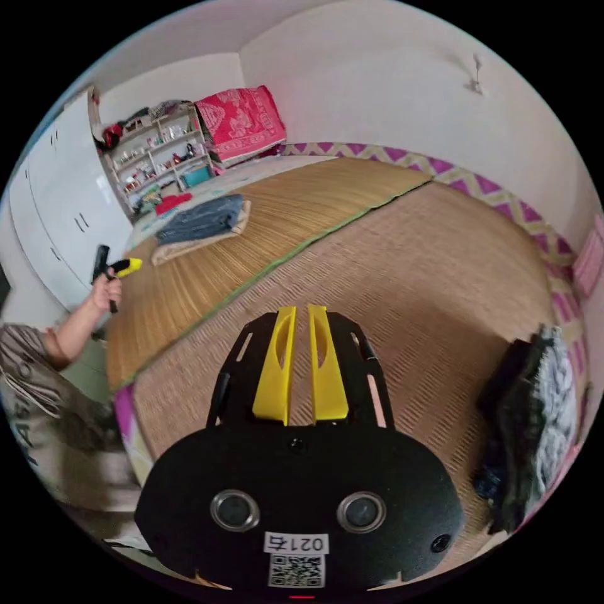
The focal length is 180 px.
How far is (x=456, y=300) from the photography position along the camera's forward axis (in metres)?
0.324

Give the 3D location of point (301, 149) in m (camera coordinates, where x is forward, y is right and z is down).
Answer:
(1.524, -0.053, -1.737)

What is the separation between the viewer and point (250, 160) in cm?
156.0

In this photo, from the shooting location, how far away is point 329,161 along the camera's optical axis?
1.165 metres

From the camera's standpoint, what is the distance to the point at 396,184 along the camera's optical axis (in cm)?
74.7

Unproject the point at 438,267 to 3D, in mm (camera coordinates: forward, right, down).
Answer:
(387, 344, -105)

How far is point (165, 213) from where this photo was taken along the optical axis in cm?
101.7

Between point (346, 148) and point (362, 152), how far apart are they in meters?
0.171

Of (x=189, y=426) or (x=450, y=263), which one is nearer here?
(x=189, y=426)

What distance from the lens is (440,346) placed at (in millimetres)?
271

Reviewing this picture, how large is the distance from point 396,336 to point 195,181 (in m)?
2.452

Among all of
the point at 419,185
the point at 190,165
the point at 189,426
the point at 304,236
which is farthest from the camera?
the point at 190,165

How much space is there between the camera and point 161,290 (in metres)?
0.441

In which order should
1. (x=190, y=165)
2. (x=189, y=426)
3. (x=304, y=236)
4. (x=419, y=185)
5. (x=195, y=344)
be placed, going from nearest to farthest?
(x=189, y=426), (x=195, y=344), (x=304, y=236), (x=419, y=185), (x=190, y=165)

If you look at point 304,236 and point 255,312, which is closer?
point 255,312

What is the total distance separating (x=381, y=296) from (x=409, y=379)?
17.6 centimetres

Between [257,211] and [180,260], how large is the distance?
1.172ft

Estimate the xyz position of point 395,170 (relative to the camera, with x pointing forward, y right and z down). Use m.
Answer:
(0.928, 0.613, -0.943)

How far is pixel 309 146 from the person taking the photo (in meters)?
1.438

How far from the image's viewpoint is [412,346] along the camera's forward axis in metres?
0.280

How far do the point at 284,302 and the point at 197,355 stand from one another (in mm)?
205

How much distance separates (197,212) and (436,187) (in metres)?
1.270

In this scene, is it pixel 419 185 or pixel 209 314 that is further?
pixel 419 185
